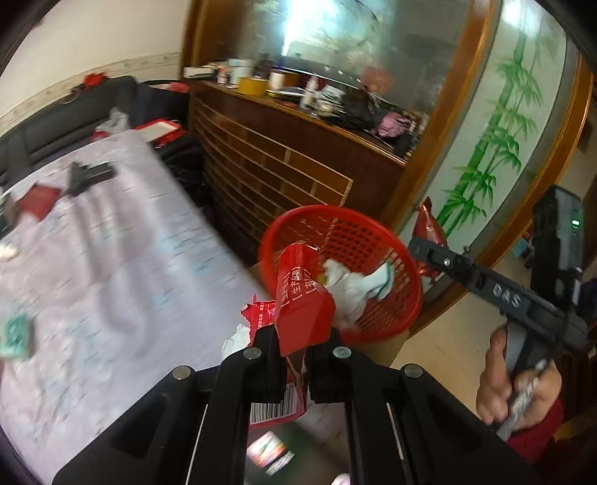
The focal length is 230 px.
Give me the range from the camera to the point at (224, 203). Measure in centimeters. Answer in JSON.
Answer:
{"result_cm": 99}
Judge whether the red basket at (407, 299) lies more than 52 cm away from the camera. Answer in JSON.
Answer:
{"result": false}
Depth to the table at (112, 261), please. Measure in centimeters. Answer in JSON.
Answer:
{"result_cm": 22}
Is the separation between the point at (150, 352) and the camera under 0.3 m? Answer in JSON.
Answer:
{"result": true}
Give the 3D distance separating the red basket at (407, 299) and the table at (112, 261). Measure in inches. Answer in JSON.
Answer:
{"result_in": 15}
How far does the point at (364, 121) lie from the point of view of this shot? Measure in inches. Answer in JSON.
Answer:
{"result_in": 18}
